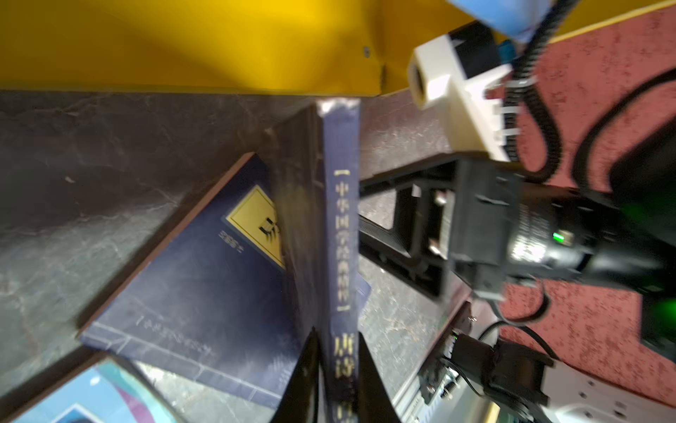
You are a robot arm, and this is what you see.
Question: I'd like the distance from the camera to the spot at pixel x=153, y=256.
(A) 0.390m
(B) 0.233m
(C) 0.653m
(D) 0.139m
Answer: (D) 0.139m

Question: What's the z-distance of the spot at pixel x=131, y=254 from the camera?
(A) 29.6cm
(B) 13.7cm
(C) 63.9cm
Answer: (B) 13.7cm

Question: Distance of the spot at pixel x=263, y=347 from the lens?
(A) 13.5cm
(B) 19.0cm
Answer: (B) 19.0cm

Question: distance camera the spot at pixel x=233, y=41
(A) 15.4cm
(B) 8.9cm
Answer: (A) 15.4cm

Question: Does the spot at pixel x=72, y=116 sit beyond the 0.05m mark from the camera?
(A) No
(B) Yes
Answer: (B) Yes

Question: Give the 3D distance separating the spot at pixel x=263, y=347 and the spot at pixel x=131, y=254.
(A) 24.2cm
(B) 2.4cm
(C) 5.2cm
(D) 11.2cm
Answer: (D) 11.2cm

